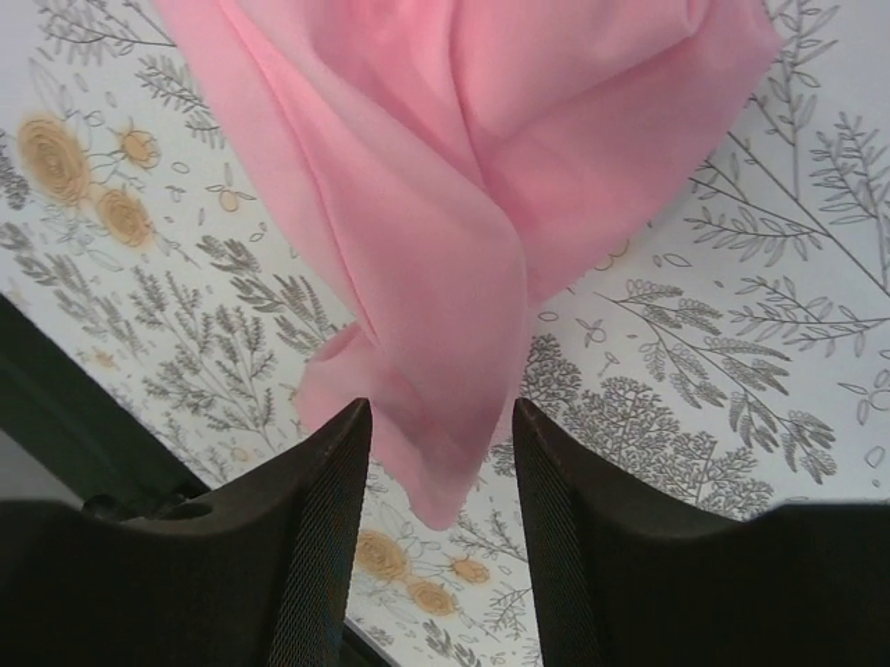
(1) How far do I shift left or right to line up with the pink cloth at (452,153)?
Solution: right: 3mm
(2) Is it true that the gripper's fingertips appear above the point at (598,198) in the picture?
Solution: no
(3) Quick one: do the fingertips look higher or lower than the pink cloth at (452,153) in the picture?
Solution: lower
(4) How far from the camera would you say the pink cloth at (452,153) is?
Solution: 165mm
